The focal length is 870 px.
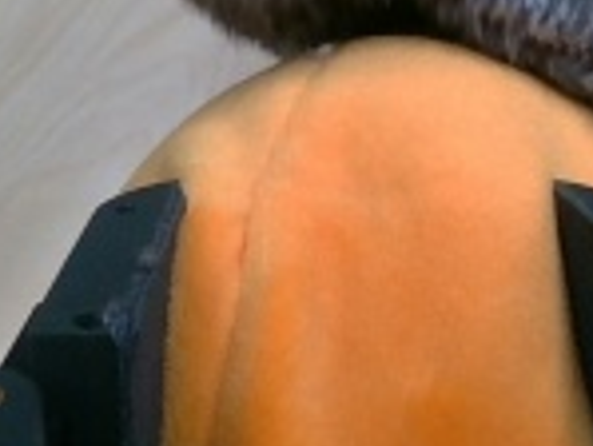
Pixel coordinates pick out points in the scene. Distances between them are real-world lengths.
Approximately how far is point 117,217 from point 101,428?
26mm

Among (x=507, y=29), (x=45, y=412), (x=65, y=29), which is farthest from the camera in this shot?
(x=65, y=29)

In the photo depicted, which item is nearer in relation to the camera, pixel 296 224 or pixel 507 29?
pixel 296 224

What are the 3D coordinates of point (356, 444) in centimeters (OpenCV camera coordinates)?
(0.5, 2.0, 8.0)

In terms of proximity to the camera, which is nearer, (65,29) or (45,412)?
(45,412)

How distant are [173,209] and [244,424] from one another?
0.024 meters

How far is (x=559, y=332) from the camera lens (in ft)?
0.278

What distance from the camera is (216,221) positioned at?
0.092 meters

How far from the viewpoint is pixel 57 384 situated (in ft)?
0.228

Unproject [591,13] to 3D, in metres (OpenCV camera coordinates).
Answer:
(0.040, -0.028, 0.117)

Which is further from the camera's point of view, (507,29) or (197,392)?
(507,29)

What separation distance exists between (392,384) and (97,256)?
0.030 m

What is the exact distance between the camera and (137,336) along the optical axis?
7.3cm

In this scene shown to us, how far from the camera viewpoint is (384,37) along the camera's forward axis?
12.6 cm

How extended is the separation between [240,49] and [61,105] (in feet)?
0.200

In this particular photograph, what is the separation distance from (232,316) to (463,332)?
0.022 m

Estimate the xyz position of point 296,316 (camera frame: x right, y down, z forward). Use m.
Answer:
(0.000, 0.009, 0.084)

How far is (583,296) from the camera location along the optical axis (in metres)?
0.085

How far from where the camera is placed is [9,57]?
0.285 meters

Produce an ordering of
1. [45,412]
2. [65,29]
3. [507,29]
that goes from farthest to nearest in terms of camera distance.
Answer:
[65,29]
[507,29]
[45,412]

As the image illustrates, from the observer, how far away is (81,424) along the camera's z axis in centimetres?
7.0

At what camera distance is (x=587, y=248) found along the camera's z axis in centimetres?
8.5
